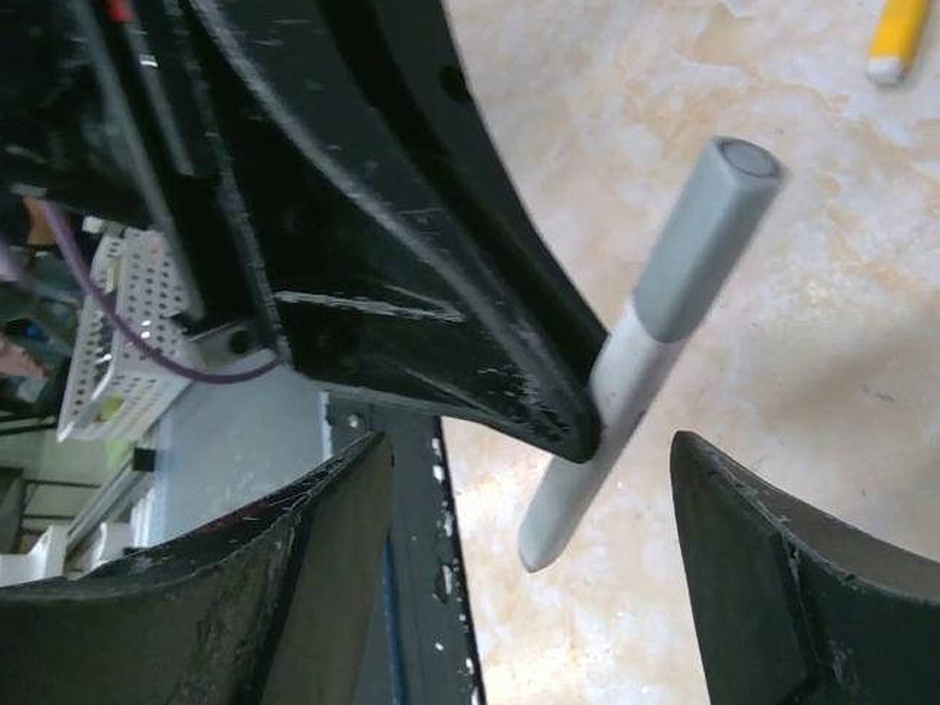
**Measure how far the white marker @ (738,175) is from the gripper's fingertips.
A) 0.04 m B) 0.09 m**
B)

